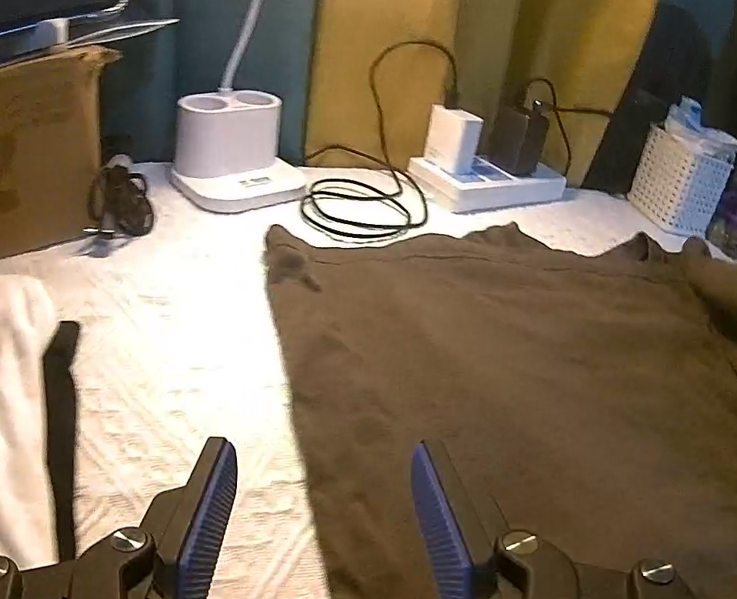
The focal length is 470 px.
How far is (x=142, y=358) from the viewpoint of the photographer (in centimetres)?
21.4

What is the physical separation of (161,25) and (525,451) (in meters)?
0.342

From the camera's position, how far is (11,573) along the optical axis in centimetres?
5.4

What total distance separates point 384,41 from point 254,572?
0.402 meters

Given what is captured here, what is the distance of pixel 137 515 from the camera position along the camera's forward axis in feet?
0.494

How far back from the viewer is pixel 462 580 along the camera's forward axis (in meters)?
0.070

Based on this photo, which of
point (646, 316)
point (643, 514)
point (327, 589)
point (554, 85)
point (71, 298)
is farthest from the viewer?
point (554, 85)

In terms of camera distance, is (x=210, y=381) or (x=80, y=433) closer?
(x=80, y=433)

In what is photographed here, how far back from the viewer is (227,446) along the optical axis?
0.107 meters

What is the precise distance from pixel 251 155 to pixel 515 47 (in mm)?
301

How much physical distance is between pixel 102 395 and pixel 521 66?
0.489 m

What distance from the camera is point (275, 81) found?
1.257 feet

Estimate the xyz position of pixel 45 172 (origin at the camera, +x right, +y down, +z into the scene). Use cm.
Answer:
(-20.0, -8.4, 23.9)

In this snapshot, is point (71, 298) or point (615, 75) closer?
point (71, 298)

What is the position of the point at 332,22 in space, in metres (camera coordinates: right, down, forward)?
(-0.026, -0.241, 0.361)

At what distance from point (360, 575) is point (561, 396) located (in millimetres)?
155

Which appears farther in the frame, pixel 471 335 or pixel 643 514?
pixel 471 335

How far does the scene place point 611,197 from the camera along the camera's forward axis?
1.845 feet

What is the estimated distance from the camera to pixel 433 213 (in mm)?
409

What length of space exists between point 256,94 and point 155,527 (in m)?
0.382

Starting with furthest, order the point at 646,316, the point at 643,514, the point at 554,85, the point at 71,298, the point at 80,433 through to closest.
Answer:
the point at 554,85 > the point at 646,316 > the point at 71,298 > the point at 643,514 > the point at 80,433

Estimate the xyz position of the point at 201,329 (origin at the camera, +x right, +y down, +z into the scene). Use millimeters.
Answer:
(-89, 15, 240)

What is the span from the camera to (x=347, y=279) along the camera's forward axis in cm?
28.8
